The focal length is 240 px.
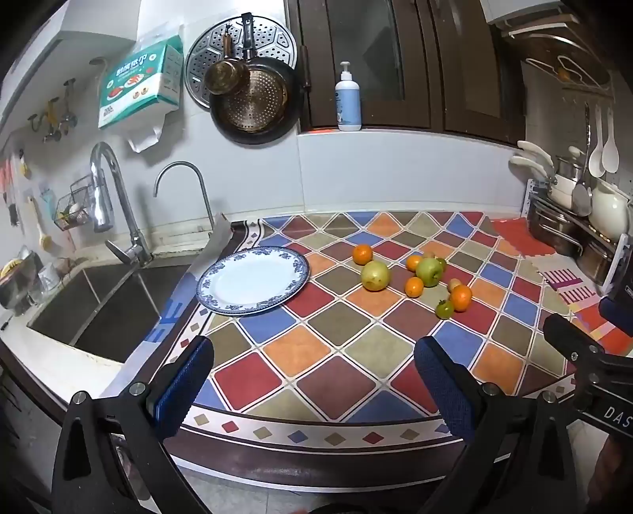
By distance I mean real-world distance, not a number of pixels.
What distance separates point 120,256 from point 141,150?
0.30 m

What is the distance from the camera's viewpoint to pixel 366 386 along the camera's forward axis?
9.87 inches

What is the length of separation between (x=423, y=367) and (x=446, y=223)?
0.59m

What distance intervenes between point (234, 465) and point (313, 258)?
1.325 ft

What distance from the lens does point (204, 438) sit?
0.20 meters

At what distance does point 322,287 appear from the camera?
41.9 cm

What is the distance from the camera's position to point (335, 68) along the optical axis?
47.7 centimetres

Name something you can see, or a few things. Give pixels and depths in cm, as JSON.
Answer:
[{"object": "soap bottle", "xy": [348, 99], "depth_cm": 47.0}, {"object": "green apple", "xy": [429, 272], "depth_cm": 36.9}, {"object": "yellow-green apple", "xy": [375, 276], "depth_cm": 37.4}, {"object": "small green tomato", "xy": [444, 309], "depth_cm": 31.4}, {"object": "steel sink", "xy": [107, 305], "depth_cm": 45.1}, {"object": "empty blue-rimmed white plate", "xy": [253, 281], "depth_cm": 44.7}]

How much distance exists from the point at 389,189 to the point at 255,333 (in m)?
0.48

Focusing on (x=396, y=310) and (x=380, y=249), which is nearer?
(x=396, y=310)

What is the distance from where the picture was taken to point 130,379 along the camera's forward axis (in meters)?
0.26

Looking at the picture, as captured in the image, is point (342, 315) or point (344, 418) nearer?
point (344, 418)

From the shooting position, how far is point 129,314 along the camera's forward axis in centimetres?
42.2

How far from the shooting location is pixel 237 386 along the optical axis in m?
0.26

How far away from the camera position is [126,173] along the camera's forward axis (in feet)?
1.80

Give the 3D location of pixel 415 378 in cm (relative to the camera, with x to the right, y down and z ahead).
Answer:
(12.0, 13.0, 24.9)

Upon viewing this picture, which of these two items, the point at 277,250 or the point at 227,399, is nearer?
the point at 227,399

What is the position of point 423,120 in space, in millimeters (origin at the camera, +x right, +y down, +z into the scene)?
(305, -413, 534)
